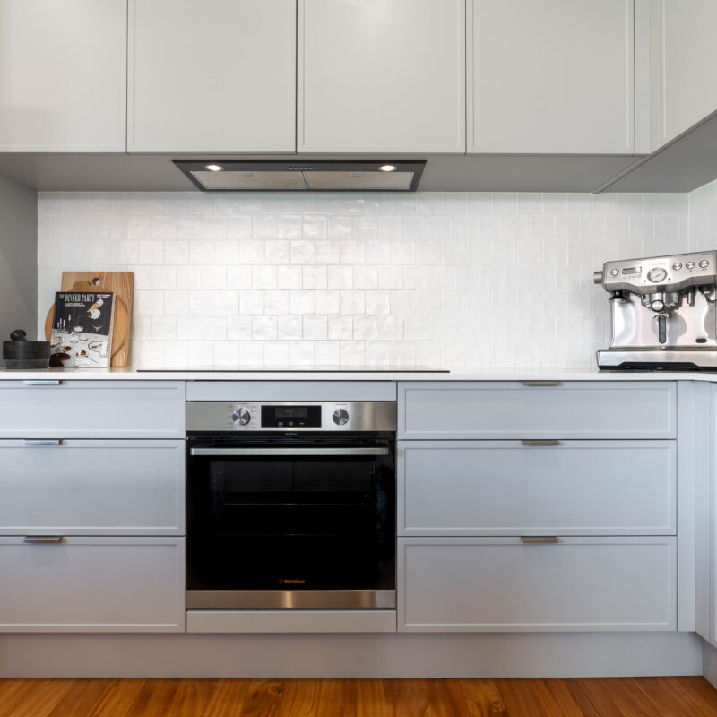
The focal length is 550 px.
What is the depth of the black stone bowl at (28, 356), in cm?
199.1
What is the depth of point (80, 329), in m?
2.365
